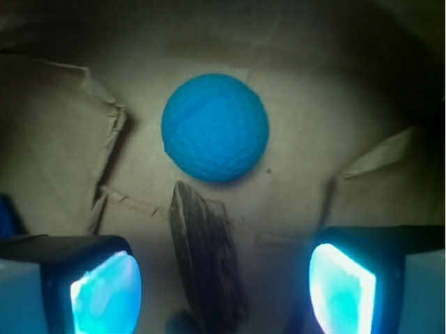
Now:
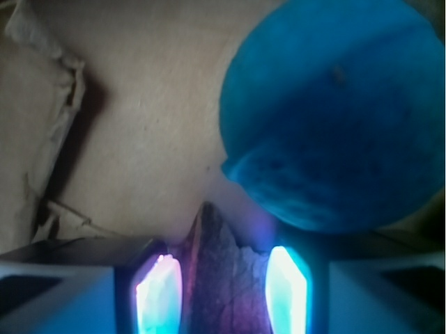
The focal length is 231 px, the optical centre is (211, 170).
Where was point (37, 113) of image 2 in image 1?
[94, 132]
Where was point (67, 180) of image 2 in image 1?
[114, 172]
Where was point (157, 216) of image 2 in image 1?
[169, 189]
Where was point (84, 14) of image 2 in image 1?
[119, 72]
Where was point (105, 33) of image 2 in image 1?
[133, 84]
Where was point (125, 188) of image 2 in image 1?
[150, 174]
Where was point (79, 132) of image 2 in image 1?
[120, 143]
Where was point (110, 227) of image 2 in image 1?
[141, 198]
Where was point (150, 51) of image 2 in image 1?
[161, 94]
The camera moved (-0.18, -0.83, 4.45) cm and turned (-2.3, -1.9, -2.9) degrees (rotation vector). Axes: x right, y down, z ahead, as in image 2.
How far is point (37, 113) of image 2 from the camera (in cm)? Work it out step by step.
Same point in image 1: (94, 132)
Lens distortion: too large to triangulate
Depth: about 5.9 cm
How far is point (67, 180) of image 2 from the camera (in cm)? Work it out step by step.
Same point in image 1: (114, 172)
Lens distortion: too large to triangulate
Depth: about 6.1 cm
